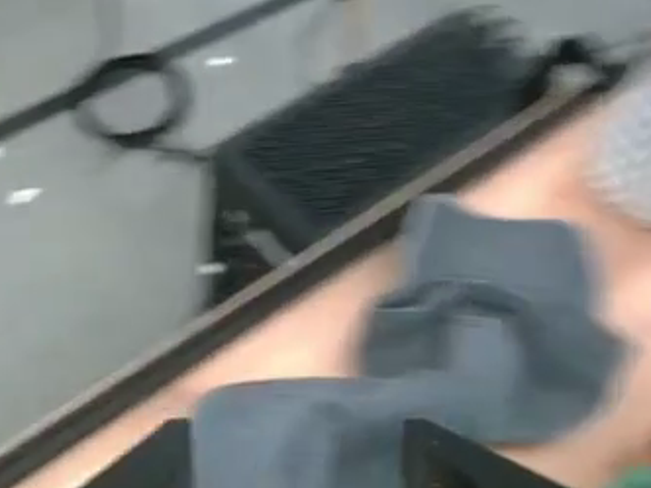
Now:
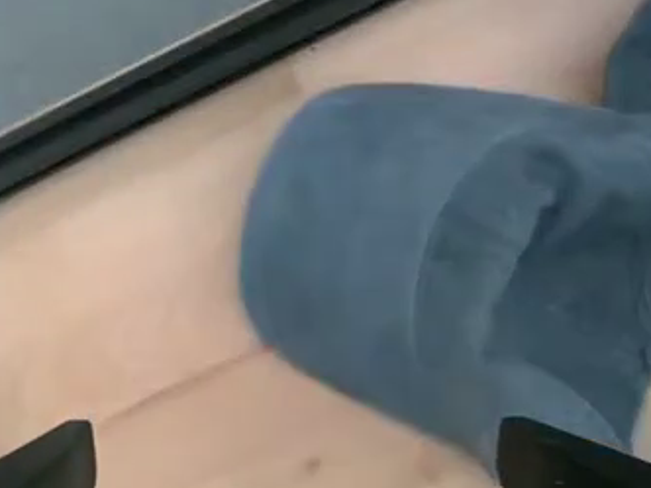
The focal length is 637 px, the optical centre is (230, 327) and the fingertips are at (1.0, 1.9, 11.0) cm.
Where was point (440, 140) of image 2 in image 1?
[275, 409]
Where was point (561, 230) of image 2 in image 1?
[348, 443]
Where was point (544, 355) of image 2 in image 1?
out of view
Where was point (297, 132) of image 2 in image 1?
[191, 419]
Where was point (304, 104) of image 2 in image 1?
[193, 403]
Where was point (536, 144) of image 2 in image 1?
[327, 402]
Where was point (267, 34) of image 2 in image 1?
[162, 368]
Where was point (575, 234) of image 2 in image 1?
[358, 446]
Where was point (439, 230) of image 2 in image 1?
[282, 457]
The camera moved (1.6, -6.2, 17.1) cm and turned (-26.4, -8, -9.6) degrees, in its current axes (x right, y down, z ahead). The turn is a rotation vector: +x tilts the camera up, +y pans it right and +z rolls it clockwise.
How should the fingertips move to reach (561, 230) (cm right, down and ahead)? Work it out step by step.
In image 1: (348, 443)
Lens distortion: small
With the camera's turn undone = (348, 443) rotated by (26.4, 8, 9.6) degrees = (450, 171)
Parallax in x = 450 - 561 = -111 px
Pixels from centre = 450 - 230 = 220 px
Depth = (focal length * move right - pixels from centre * move ahead) / parallax = (637 * 1.6 - 220 * 17.1) / (-111) = (1019.2 - 3762) / (-111) = -2742.8 / (-111) = 24.7 cm
Right of the camera ≈ 13.0 cm
Down from the camera ≈ -3.8 cm
Offset = (right, down, depth) - fingertips = (13.0, -3.8, 24.7) - (1.0, 1.9, 11.0) = (12.0, -5.7, 13.7) cm
Between the fingers? no
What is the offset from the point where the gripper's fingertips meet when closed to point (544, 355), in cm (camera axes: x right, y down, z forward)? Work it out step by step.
In image 1: out of view, so can't triangulate
Estimated depth ≈ 26.5 cm
Right of the camera = (x - centre x) * depth / focal length = (544 - 230) * 26.5 / 637 = 13.1 cm
Down from the camera = (y - centre y) * depth / focal length = (355 - 327) * 26.5 / 637 = 1.2 cm
Offset = (right, down, depth) - fingertips = (13.1, 1.2, 26.5) - (1.0, 1.9, 11.0) = (12.1, -0.7, 15.5) cm
Between the fingers? no
